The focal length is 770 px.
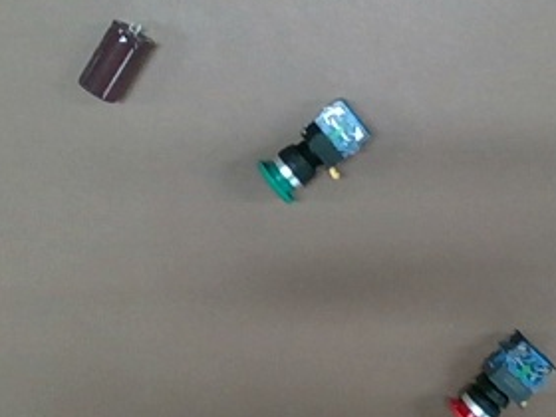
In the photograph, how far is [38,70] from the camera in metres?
0.561

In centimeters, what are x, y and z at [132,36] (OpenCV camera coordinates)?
(-9.9, -11.7, 52.8)

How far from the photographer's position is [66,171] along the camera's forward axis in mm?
574

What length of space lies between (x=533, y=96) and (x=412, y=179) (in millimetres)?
103

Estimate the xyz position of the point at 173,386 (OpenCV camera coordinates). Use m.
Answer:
(-0.080, 0.137, 0.602)

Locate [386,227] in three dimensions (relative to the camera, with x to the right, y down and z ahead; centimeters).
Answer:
(8.0, 1.4, 56.1)

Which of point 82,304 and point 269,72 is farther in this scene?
point 82,304

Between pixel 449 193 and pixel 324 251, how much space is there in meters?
0.101

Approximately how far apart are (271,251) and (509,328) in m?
0.187

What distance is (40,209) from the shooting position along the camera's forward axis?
58.2cm

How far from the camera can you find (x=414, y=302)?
0.571m

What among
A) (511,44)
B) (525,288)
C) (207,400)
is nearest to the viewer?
(511,44)

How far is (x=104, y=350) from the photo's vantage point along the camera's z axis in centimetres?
60.1

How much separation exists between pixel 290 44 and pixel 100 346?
0.891 ft

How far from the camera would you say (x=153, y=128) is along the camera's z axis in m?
0.562

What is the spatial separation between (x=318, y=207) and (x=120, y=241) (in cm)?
15.1

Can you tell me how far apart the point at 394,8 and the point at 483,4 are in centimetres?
6.2

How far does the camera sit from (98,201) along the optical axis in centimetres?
57.7

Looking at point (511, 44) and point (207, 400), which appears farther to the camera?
point (207, 400)

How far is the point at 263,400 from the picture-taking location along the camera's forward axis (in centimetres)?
59.7

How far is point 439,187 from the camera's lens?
1.809ft

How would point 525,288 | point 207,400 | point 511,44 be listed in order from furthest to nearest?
point 207,400
point 525,288
point 511,44
